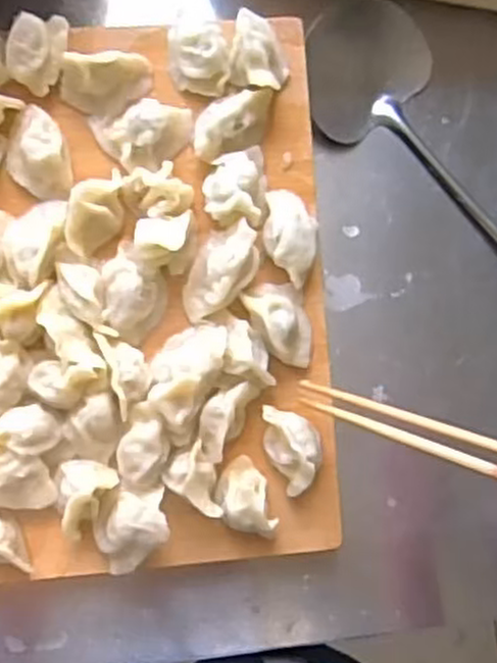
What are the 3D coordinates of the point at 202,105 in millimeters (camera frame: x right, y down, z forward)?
(-31, -148, 519)

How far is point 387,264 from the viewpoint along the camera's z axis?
0.571 meters

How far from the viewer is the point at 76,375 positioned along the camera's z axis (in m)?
0.476

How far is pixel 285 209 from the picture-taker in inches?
20.15

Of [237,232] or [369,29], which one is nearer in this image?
[237,232]

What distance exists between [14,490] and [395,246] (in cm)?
31.8

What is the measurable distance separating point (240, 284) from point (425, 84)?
0.717 ft

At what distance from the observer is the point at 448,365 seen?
565 mm

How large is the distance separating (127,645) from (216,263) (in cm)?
26.5

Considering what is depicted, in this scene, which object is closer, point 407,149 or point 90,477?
point 90,477

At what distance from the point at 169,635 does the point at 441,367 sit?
27.2 centimetres

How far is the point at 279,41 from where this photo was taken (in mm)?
522

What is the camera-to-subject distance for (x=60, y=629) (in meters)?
0.504

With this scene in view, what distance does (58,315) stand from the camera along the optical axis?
484 millimetres

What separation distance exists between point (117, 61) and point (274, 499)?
0.983 ft

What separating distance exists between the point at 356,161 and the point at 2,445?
0.324 m

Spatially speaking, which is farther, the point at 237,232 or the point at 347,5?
the point at 347,5

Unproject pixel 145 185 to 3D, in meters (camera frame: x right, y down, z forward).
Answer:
(-0.065, -0.092, 0.491)

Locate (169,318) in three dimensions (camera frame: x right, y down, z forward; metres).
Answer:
(-0.053, -0.008, 0.514)

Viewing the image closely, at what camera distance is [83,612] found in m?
0.507

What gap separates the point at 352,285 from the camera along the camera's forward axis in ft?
1.866
